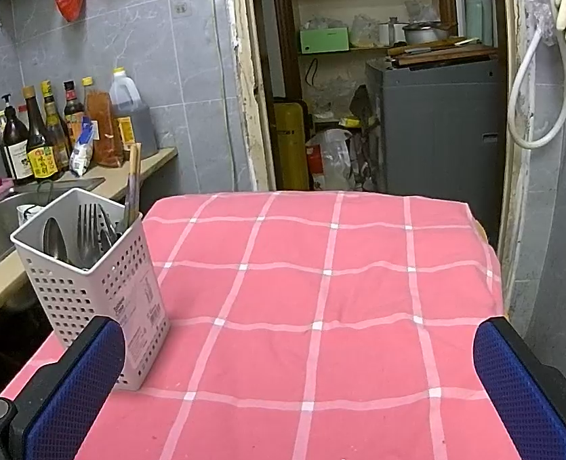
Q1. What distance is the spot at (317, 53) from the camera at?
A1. 200.5 centimeters

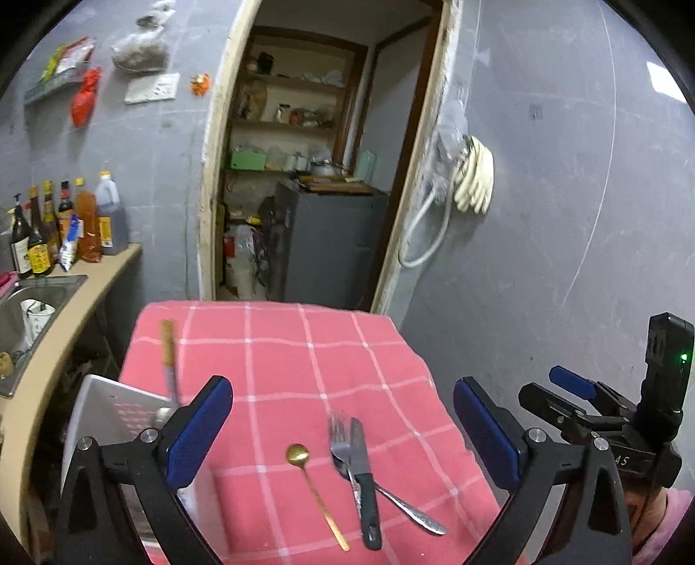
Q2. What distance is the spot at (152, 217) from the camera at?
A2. 64.3 centimeters

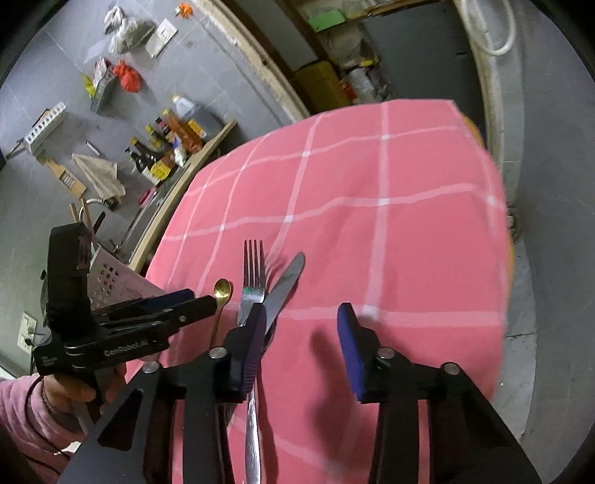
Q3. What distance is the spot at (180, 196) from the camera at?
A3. 60.4 centimeters

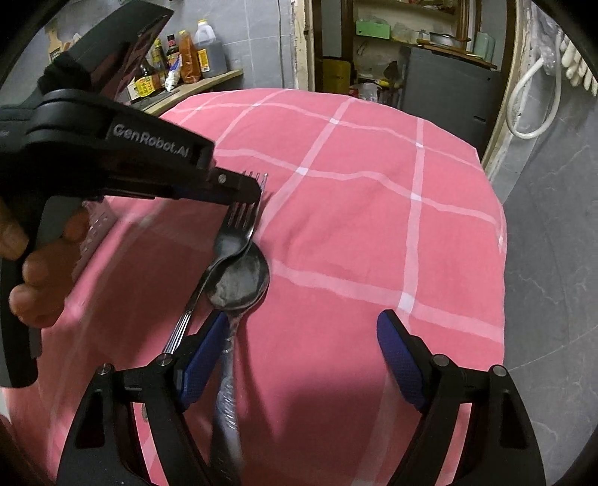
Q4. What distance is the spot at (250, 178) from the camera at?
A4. 14.4 centimeters

